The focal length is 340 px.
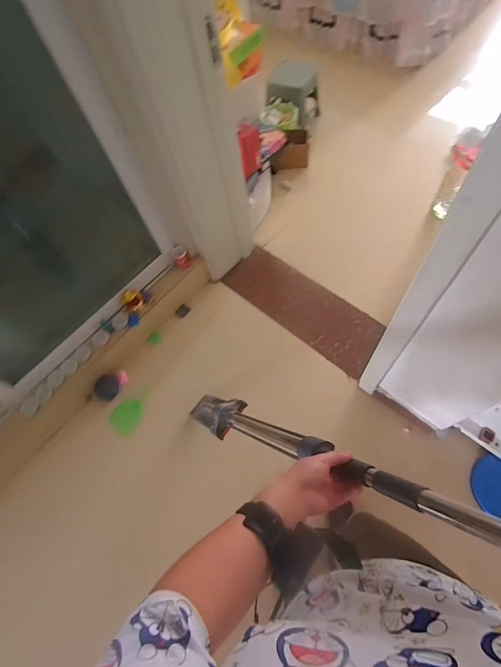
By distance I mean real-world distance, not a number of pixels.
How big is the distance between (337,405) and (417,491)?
1.033 metres

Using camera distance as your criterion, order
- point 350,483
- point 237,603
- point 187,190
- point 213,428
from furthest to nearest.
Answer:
point 187,190
point 213,428
point 350,483
point 237,603

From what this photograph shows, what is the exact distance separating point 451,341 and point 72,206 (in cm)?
231.6

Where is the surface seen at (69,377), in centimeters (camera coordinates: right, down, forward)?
(-80.1, 19.5, 151.0)

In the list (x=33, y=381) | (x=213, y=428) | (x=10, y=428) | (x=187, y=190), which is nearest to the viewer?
(x=213, y=428)

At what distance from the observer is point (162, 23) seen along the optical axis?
88.1 centimetres

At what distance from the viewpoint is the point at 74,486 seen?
1.855 metres

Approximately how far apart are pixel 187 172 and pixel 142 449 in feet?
4.610

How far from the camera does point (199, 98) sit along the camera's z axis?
107.6 cm

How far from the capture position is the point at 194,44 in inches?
37.88

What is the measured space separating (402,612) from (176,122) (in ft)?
4.083

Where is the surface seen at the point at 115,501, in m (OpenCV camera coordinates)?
(-0.782, 0.969, 1.965)

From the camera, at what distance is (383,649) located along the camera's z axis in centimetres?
23.4

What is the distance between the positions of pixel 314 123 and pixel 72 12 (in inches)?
70.80

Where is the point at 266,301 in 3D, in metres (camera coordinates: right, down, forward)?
(0.079, -0.156, 1.655)

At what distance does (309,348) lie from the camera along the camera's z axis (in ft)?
4.917

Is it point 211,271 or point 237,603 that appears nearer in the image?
point 237,603

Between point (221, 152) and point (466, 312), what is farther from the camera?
point (221, 152)

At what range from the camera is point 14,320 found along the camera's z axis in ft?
5.876

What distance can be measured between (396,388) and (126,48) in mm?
1297

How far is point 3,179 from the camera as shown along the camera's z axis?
1.772 m

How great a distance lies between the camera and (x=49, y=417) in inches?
61.62

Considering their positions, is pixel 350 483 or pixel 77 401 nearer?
pixel 350 483
